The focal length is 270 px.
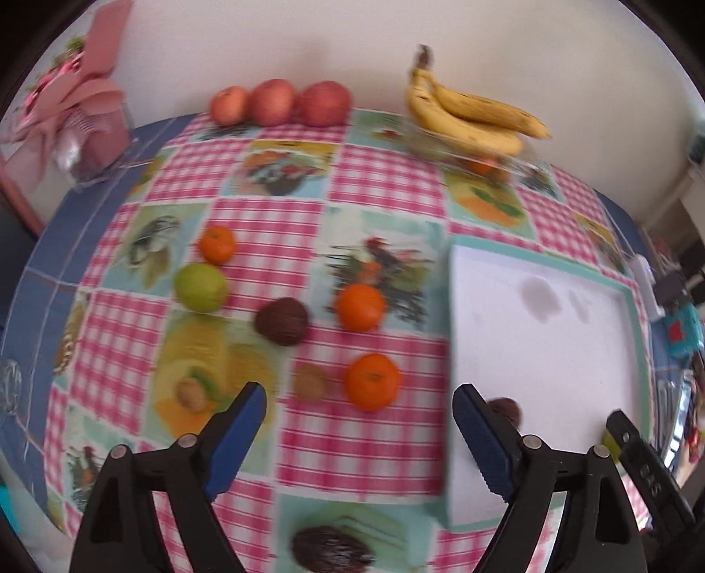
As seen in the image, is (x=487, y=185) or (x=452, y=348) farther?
(x=487, y=185)

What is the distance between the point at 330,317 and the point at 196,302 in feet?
0.347

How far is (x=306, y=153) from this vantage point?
283 millimetres

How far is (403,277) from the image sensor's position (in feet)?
0.751

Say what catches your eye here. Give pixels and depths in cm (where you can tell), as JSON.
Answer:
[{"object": "green apple", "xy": [201, 288], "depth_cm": 17.6}, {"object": "checked counter", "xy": [384, 184], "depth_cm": 26.6}, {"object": "clear plastic box", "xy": [480, 159]}]

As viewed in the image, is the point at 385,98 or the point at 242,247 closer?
the point at 242,247

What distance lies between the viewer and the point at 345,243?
0.776 feet

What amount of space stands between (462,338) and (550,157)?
44.9 centimetres

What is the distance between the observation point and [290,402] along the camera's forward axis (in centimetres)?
18.1

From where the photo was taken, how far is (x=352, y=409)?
182 millimetres

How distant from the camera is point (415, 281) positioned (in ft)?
0.750

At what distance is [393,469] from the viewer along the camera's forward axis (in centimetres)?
16.7

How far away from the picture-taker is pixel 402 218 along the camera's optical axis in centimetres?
25.0

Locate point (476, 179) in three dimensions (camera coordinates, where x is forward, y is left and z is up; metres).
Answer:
(0.296, -0.154, 0.169)

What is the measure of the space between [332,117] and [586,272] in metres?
0.376

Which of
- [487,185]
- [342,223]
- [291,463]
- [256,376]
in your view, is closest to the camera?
[291,463]

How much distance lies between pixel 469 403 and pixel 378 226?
0.192 meters

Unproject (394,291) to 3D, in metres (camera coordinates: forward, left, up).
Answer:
(0.223, -0.031, 0.016)
